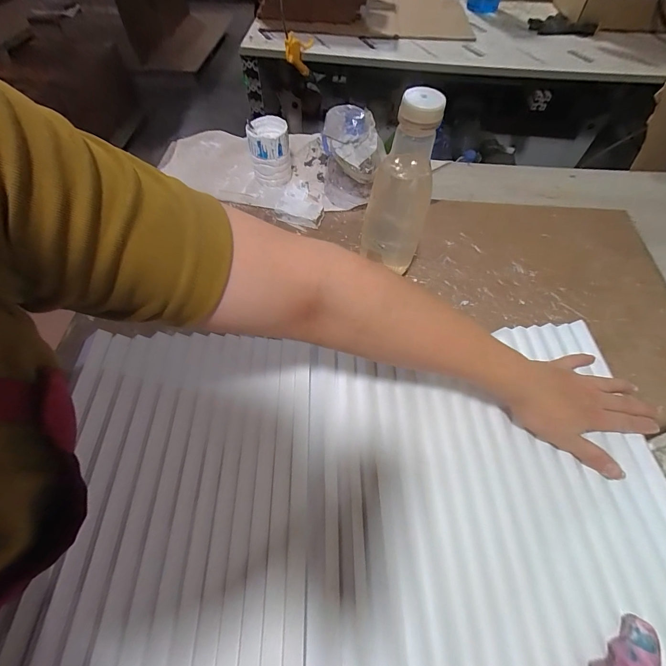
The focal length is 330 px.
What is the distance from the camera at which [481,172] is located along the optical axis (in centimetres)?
64.6

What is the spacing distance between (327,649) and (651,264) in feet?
2.201

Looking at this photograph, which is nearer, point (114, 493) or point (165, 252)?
point (165, 252)

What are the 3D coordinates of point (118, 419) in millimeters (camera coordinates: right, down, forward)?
(-225, 91, 349)

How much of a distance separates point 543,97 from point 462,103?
1.335 feet

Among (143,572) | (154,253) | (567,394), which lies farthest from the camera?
(567,394)

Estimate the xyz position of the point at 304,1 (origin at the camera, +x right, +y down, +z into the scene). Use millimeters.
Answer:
(-98, -1126, 1132)

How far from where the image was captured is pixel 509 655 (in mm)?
254

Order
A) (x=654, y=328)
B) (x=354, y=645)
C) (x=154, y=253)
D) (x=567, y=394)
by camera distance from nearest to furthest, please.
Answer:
(x=154, y=253) < (x=354, y=645) < (x=567, y=394) < (x=654, y=328)

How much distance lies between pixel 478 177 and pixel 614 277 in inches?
11.55

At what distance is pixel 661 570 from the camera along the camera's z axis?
0.961 ft

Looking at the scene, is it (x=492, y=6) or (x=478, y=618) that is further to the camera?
(x=492, y=6)

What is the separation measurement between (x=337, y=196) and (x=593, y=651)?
62.2 centimetres

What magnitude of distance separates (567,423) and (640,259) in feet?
1.319

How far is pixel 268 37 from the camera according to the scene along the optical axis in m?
1.074

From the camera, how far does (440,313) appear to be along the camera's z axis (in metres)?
0.254

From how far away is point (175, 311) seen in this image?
0.642 feet

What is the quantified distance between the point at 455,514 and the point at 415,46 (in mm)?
1301

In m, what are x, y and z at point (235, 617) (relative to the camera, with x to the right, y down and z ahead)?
(-0.075, 0.219, 0.256)

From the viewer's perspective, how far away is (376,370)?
376 millimetres

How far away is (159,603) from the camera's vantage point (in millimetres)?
265

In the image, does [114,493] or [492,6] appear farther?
[492,6]

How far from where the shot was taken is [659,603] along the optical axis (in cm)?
27.9
